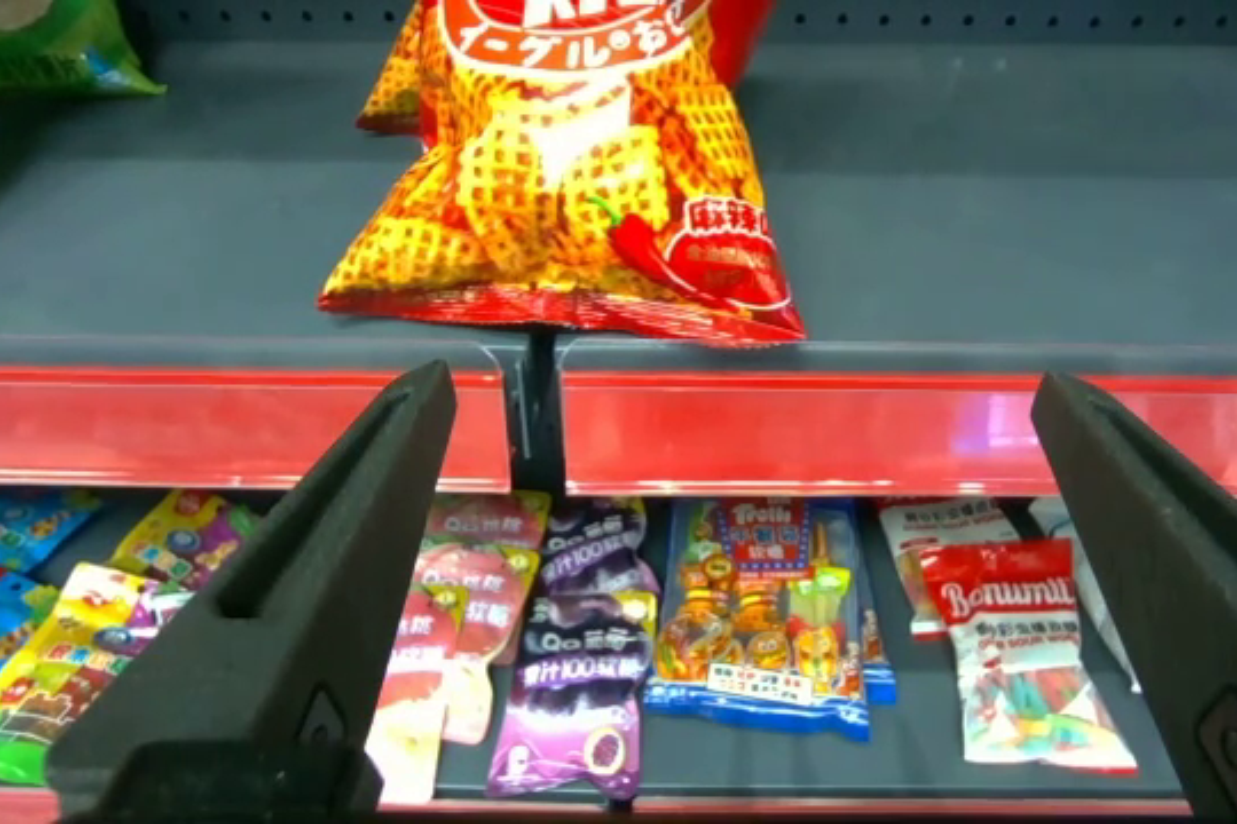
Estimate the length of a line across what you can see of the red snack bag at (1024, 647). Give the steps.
Actual size ~ 17.6 cm
Endpoints: (1000, 543), (1051, 764)
Apparent size = sqrt((1051 - 1000)**2 + (764 - 543)**2) = 227 px
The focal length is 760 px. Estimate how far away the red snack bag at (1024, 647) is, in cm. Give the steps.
Depth = focal length * actual size / apparent size = 760 * 17.6 / 227 = 58.9 cm
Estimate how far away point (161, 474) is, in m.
0.241
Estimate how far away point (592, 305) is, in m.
0.222
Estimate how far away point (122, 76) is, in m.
0.366
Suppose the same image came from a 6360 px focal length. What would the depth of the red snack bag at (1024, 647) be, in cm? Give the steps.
Depth = focal length * actual size / apparent size = 6360 * 17.6 / 227 = 493.1 cm
